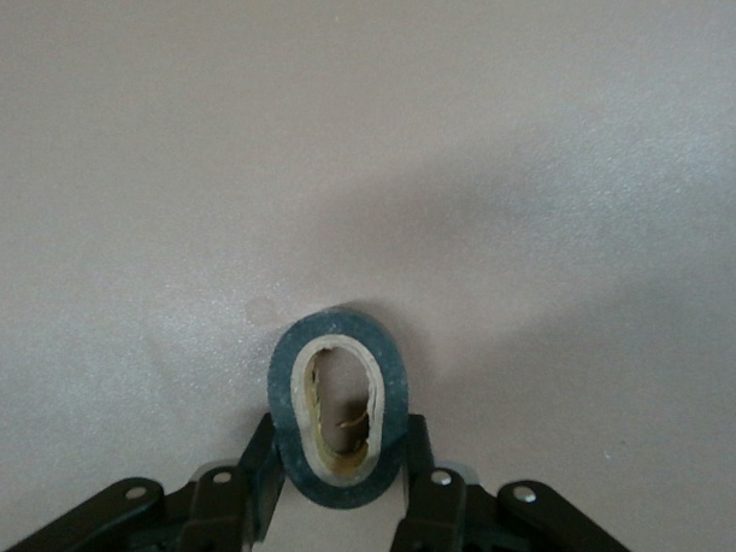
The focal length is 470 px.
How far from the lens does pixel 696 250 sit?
15.4 cm

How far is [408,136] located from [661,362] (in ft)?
0.371

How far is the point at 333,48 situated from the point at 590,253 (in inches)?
4.35

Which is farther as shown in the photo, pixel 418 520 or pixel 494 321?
pixel 494 321

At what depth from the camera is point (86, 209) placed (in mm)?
159

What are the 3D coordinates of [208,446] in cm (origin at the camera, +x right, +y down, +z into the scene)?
(-5.3, 5.7, 15.6)

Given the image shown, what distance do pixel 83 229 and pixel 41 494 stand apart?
0.298 feet

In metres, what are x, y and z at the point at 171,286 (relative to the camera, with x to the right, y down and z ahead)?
(-0.066, 0.003, 0.157)

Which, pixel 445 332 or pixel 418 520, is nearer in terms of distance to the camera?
pixel 418 520

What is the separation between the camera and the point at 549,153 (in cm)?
15.6

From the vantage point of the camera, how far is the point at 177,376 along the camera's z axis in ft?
0.514

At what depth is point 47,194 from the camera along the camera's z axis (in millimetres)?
159

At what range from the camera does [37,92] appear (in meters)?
0.160

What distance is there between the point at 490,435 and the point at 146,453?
0.381 ft

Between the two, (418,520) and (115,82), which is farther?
(115,82)

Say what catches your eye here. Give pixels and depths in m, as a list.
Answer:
- dark tape roll (393, 381): 0.141 m

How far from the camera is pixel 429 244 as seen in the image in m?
0.156

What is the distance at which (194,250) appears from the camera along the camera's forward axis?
0.517ft
